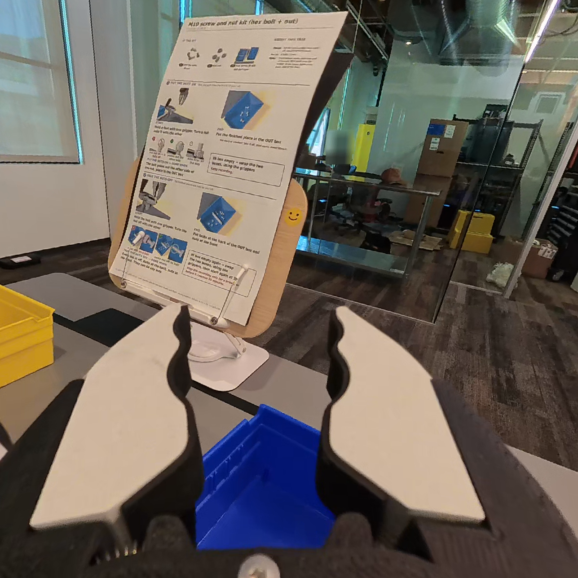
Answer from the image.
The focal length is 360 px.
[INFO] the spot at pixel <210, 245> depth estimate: 55.0 centimetres
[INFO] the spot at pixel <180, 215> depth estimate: 57.6 centimetres
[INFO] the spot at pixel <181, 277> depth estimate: 56.3 centimetres
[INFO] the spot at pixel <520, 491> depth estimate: 6.6 centimetres
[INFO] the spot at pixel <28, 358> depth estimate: 53.6 centimetres
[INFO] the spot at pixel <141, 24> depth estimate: 323.1 centimetres
